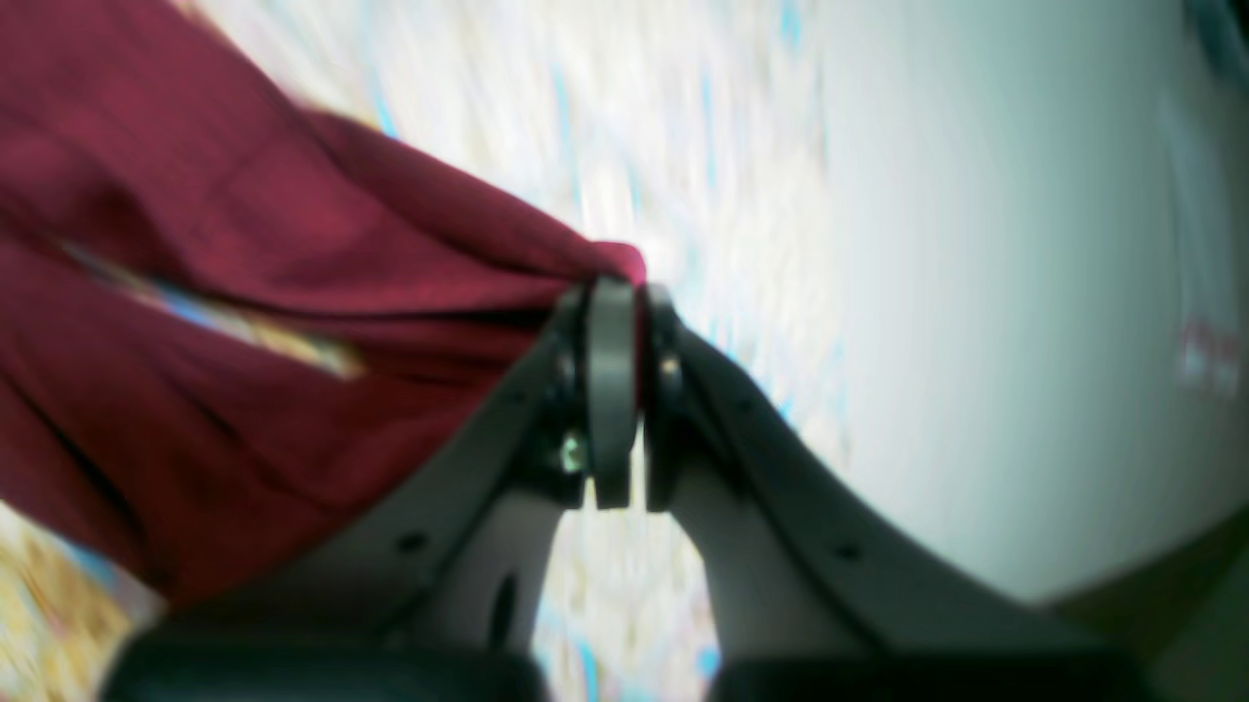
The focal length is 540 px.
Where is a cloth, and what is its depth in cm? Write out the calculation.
Pixel: (261, 191)
Endpoints: (105, 554), (334, 117)
Apparent span = √((334 - 105)² + (554 - 117)²) = 493 px
Actual span ≈ 16.4 cm
Distance from the camera = focal length × actual span / apparent span = 540 × 16.4 / 493 = 18.0 cm
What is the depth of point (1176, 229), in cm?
51.5
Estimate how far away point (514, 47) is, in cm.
24.6
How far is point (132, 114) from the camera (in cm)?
17.1
